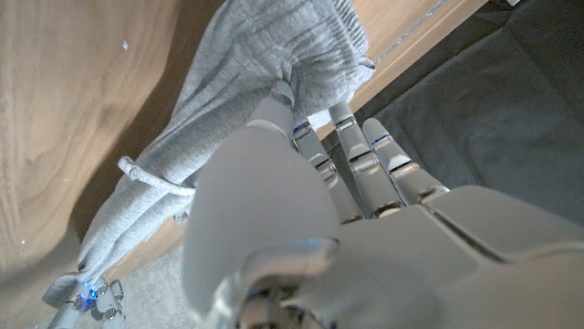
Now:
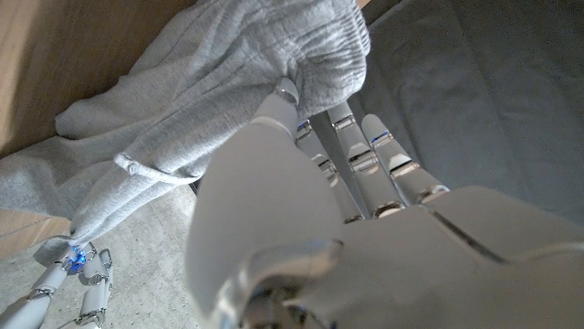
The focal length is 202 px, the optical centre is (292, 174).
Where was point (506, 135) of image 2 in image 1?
out of view
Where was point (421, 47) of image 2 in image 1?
[485, 97]
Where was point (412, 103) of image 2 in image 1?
[481, 155]
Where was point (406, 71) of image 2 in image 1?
[469, 122]
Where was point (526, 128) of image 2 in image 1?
out of view
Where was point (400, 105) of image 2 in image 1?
[464, 157]
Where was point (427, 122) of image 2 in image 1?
[502, 176]
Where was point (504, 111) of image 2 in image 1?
out of view
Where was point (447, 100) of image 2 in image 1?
[527, 153]
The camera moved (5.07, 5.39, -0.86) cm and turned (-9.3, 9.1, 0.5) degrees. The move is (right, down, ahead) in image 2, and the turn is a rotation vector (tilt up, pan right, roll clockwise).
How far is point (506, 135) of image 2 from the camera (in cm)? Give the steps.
Match in image 1: out of view, so can't triangulate
Depth ≈ 56.0 cm
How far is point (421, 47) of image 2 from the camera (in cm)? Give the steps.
Match in image 1: (485, 97)
Lens distortion: small, but non-square pixels can throw off triangulation
Depth ≈ 57.2 cm
